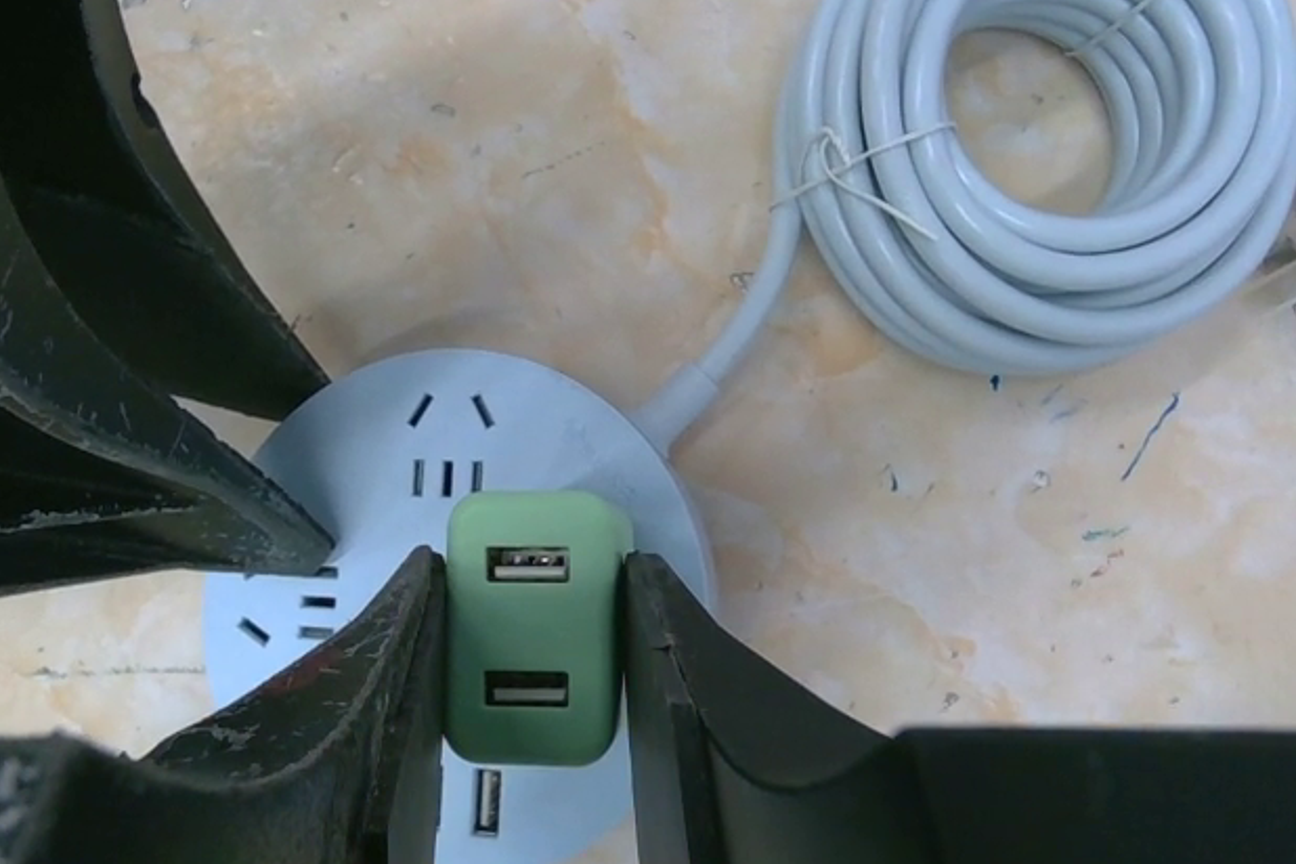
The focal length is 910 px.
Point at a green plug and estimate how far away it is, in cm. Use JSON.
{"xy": [535, 542], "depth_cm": 13.3}
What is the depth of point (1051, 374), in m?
0.216
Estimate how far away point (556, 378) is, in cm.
18.7
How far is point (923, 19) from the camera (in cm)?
19.0
